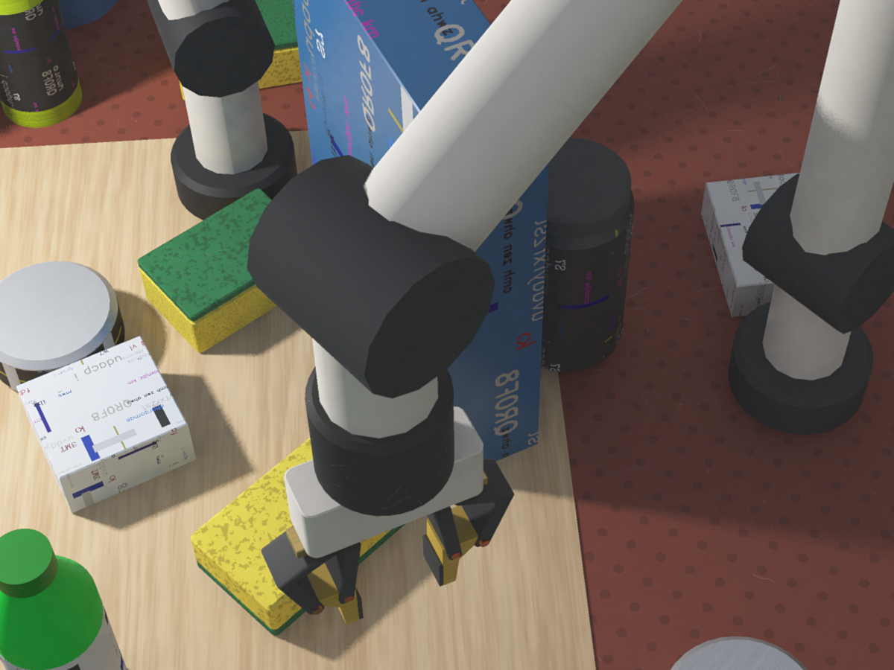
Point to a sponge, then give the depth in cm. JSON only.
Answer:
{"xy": [208, 275], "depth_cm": 103.9}

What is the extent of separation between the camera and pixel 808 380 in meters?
0.986

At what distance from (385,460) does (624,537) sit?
328 millimetres

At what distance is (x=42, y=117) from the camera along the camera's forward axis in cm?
116.9

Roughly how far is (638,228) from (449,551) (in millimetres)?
392

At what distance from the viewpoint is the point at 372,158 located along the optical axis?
35.02 inches

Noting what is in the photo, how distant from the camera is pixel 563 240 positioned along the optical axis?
939 millimetres

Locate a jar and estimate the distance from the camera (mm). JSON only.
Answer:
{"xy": [585, 254], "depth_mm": 944}

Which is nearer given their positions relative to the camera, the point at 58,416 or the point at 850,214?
the point at 850,214

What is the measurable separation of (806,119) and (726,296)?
0.174 metres

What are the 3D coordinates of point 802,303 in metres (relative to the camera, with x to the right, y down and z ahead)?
(0.194, -0.017, 0.927)

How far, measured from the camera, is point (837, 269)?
0.898m

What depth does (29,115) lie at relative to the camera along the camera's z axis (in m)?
1.167

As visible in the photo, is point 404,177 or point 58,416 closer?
point 404,177

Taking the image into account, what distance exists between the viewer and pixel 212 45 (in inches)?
39.16

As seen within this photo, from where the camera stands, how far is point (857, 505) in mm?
975

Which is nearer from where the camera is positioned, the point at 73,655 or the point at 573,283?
the point at 73,655

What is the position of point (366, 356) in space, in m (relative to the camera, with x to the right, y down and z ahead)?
(-0.028, 0.007, 0.592)

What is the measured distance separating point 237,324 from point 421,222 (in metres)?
0.469
